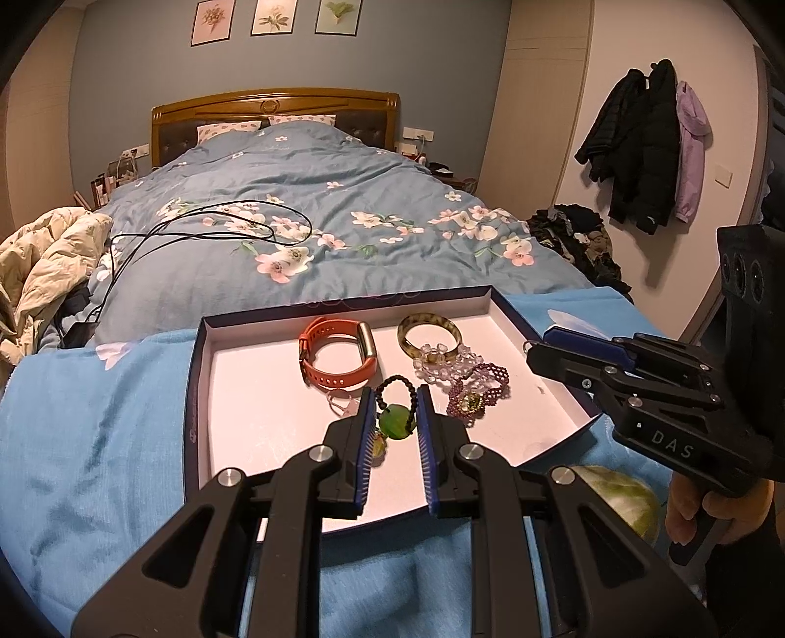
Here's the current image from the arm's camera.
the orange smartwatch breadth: 6.0 cm
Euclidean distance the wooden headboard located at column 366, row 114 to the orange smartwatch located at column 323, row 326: 209.5 cm
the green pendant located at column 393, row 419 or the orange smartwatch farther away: the orange smartwatch
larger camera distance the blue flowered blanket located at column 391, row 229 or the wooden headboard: the wooden headboard
